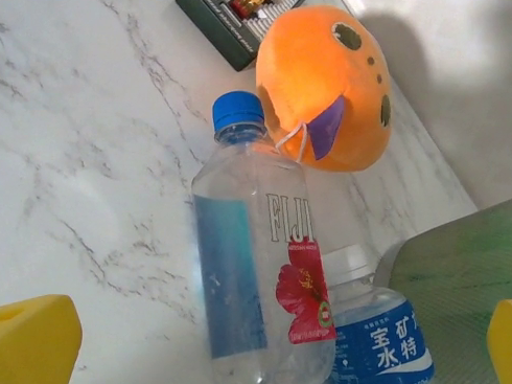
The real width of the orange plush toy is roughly 9.1 cm.
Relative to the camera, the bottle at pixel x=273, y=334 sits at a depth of 18.3 cm.
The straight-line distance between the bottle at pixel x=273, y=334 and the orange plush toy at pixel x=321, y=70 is 15.1 cm.
